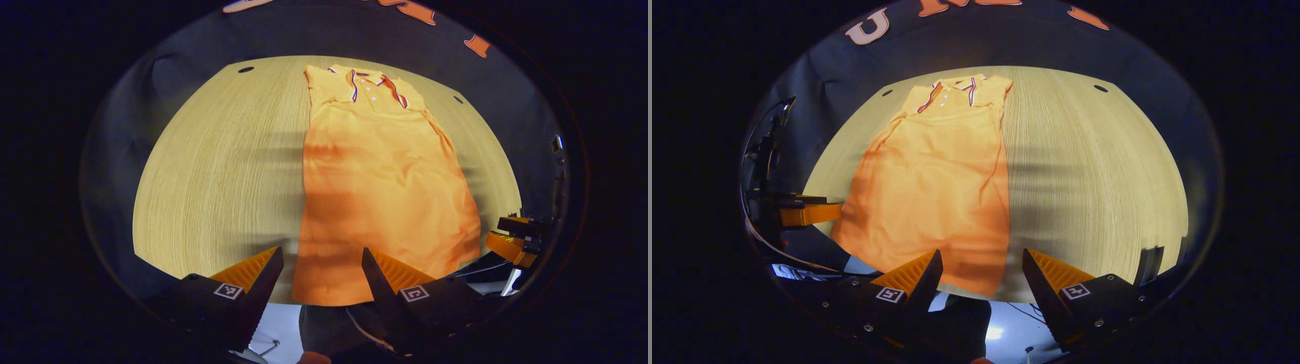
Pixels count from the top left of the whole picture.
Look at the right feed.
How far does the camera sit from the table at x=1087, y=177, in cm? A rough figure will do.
The camera is 21 cm from the table at x=1087, y=177.
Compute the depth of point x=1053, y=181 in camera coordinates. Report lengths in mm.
I'd estimate 214 mm.
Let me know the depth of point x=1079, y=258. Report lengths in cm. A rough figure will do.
About 16 cm.
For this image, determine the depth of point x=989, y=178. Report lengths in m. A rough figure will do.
0.22 m from the camera.
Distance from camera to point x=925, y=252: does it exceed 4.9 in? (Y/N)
Y
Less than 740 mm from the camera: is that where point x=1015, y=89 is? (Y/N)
Y
